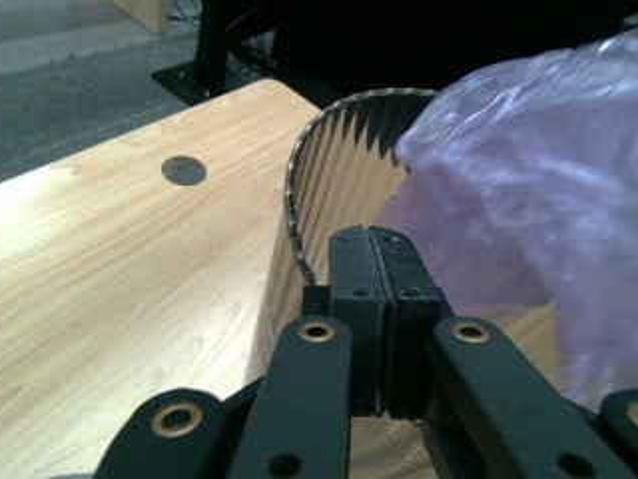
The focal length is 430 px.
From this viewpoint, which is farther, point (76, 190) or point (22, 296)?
point (76, 190)

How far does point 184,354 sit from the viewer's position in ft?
1.195

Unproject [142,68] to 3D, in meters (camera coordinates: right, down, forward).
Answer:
(-0.687, -0.664, 1.693)

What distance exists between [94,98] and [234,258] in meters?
1.369

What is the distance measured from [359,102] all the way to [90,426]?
0.291 meters

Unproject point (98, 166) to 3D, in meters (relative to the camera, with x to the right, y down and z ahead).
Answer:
(-0.236, -0.078, 0.467)

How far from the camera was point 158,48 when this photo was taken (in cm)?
181.0

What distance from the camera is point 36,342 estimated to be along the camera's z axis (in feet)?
1.109

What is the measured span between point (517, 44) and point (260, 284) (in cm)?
100.8

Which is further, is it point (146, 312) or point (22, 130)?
point (22, 130)

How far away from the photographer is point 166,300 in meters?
0.391

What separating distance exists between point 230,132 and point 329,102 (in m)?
1.070

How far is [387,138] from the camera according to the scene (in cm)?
23.5

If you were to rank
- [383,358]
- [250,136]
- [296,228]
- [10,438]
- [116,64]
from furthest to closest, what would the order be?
[116,64] → [250,136] → [10,438] → [296,228] → [383,358]

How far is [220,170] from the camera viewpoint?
0.514 m

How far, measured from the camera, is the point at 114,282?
1.272 ft

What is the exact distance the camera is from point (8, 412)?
30.5 centimetres

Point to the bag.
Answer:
(605,200)
